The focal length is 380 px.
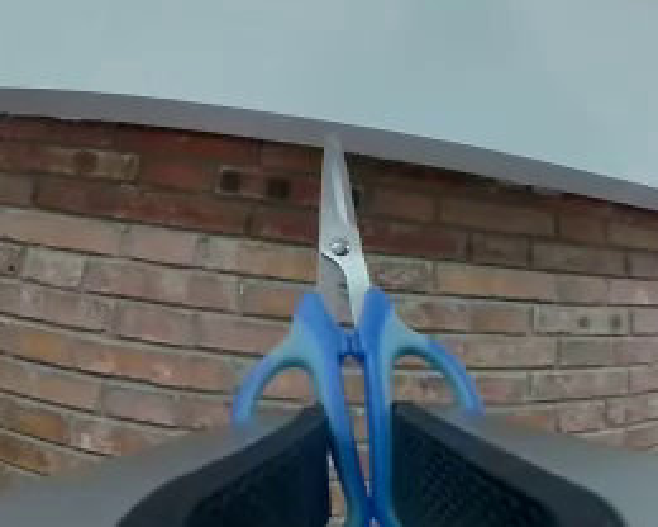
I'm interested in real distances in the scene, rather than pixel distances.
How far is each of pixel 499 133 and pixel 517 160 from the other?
0.053 meters

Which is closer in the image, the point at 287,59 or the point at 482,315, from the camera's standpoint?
the point at 287,59

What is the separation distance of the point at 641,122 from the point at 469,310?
18.50 inches

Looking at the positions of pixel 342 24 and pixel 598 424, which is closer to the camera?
pixel 342 24

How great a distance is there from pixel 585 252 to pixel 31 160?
3.328 ft

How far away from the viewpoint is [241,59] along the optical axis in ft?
1.501

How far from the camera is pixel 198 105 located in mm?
452

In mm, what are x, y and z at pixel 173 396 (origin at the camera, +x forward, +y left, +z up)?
(537, 229, -198)

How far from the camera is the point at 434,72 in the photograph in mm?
490

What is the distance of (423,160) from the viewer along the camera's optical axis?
22.13 inches

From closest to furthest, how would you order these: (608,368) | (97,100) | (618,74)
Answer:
1. (97,100)
2. (618,74)
3. (608,368)

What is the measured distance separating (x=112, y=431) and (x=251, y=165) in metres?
0.462

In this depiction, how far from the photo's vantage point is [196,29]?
45.5 cm

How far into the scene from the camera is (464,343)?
597 millimetres

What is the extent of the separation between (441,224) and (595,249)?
13.24 inches

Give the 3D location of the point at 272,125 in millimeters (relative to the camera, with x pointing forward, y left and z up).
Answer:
(497, 79, 187)

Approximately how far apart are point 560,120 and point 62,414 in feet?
2.931

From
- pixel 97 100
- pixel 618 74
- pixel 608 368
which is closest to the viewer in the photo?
pixel 97 100

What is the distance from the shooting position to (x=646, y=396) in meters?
0.627

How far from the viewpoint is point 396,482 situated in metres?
0.108

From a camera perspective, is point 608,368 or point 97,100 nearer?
point 97,100

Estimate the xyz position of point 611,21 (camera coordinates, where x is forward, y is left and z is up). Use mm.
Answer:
(567, -567, 478)

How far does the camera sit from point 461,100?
19.30 inches
